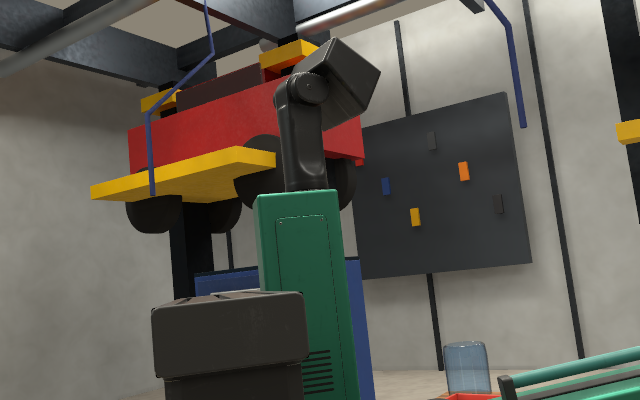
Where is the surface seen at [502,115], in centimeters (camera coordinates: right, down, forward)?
(211.7, -98.0, 695.2)

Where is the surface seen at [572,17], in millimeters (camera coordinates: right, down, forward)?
(2850, -2060, 6763)

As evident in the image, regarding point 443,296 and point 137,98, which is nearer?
point 443,296

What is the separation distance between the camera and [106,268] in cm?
797.2

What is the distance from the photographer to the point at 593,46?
6.626 meters

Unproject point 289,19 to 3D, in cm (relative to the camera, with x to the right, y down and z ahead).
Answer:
(-35.6, -210.6, 699.3)

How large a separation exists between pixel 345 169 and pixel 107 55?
11.368 ft

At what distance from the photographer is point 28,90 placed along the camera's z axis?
7449mm

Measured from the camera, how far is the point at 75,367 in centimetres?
737.8

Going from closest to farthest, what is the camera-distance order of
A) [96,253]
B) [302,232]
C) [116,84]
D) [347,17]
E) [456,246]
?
[302,232] < [347,17] < [456,246] < [96,253] < [116,84]

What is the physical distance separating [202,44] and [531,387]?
18.738 feet

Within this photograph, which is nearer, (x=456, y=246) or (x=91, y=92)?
(x=456, y=246)

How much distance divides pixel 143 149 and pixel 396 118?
3378 mm

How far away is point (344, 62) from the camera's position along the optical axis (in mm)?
837

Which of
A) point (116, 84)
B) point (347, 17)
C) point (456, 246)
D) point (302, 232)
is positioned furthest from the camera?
point (116, 84)

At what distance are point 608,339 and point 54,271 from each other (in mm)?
6439

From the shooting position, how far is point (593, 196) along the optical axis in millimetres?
6553

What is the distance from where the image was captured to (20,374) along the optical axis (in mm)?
6807

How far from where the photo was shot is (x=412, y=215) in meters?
7.482

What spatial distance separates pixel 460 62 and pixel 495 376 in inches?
148.54

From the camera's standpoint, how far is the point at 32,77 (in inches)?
296.18

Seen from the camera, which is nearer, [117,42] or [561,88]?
[561,88]

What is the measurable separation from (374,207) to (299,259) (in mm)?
7087
